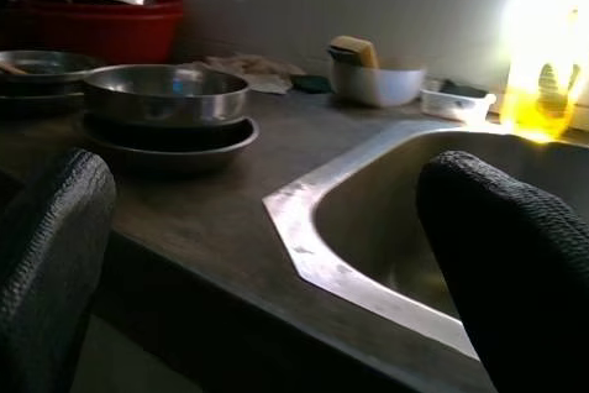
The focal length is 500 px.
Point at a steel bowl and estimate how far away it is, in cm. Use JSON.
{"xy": [116, 97], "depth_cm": 39.5}
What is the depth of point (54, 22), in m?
0.814
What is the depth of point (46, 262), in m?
0.064
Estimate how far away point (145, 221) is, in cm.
33.6
